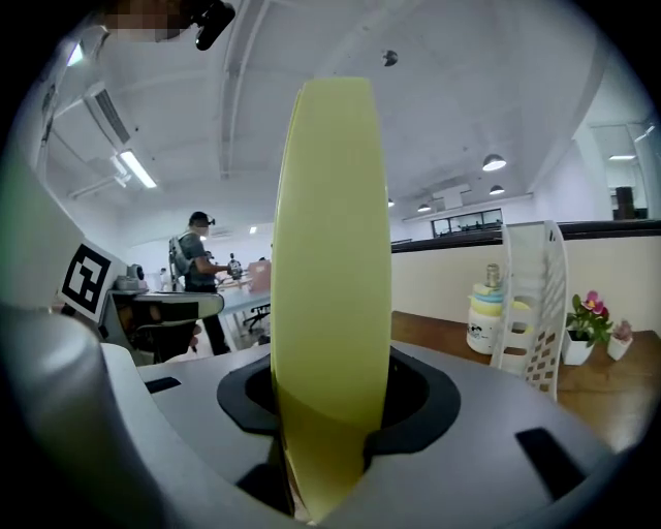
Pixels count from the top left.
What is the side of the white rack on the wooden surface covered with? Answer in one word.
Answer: Holes
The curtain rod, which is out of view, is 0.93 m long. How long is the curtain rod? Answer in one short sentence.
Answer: The curtain rod is 0.93 m long.
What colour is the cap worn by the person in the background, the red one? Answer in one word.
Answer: Black
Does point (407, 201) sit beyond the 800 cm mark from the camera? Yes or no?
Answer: no
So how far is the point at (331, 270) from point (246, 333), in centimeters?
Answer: 279.3 cm
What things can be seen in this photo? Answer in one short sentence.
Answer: A tall yellow object, a bottle, a white perforated rack, two small potted plants and a person are in view.
